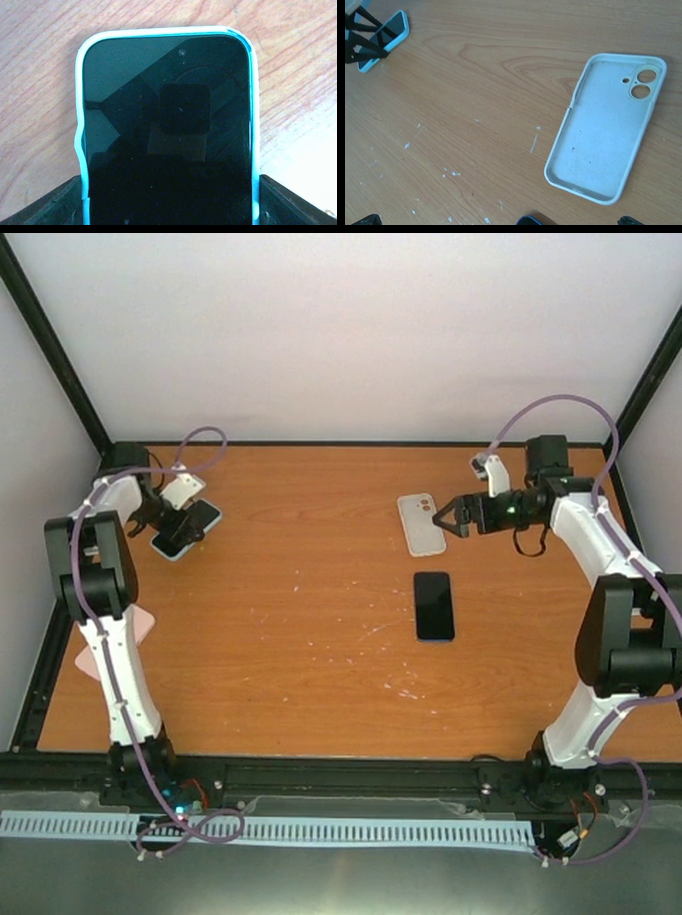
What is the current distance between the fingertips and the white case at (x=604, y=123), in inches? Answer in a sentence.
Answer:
The fingertips are 7.4 in from the white case at (x=604, y=123).
